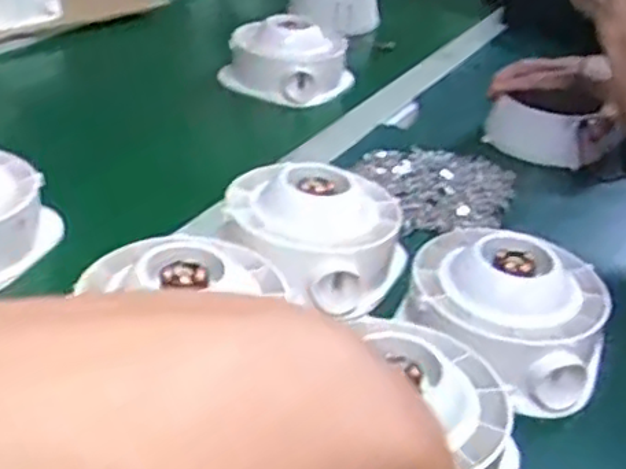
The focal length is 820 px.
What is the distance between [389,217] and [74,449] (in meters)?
0.506

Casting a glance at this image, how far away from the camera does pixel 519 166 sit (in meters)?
0.817

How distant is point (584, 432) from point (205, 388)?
437 millimetres

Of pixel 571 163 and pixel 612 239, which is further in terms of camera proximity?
pixel 571 163

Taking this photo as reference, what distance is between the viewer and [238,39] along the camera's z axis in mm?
900

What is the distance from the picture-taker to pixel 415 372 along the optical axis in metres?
0.438

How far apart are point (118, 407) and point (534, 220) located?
2.363 feet

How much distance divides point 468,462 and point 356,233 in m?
0.205

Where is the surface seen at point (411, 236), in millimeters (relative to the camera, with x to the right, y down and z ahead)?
(80, 2, 665)

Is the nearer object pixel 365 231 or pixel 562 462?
pixel 562 462

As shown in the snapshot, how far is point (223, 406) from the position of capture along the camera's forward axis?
114 mm

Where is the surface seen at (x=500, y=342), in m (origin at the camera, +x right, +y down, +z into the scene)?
(0.113, 0.065, 0.492)

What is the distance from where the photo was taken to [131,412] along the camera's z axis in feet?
0.360

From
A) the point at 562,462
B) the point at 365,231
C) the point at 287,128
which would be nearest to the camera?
the point at 562,462

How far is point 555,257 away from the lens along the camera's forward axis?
543mm

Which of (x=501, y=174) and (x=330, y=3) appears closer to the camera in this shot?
(x=501, y=174)

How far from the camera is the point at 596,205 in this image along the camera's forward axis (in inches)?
28.02

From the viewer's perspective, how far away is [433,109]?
866mm

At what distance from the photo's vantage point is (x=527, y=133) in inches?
31.36

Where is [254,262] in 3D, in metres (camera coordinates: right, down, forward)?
(-0.039, 0.019, 0.544)

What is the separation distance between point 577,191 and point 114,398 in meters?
0.711

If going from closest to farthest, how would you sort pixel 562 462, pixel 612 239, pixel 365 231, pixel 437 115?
pixel 562 462 < pixel 365 231 < pixel 612 239 < pixel 437 115

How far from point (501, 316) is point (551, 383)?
0.051 m
